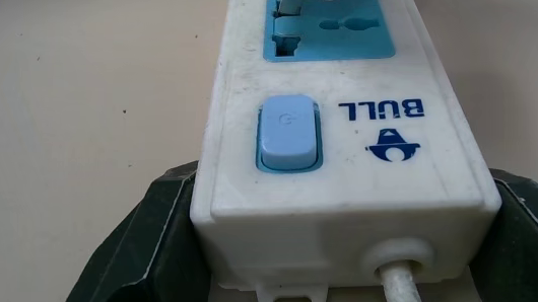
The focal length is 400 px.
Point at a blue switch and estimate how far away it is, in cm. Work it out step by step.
Position in the image: (288, 131)
Opposite edges: (258, 133), (318, 133)
Apparent size = 318 - 258 = 60 px
True size ~ 1.1 cm
Depth = focal length * true size / apparent size = 400 * 1.1 / 60 = 7.3 cm
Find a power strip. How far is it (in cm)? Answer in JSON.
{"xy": [399, 189], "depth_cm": 7.0}
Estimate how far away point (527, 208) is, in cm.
6.8
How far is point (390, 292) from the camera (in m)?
0.075
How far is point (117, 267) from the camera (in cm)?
5.9
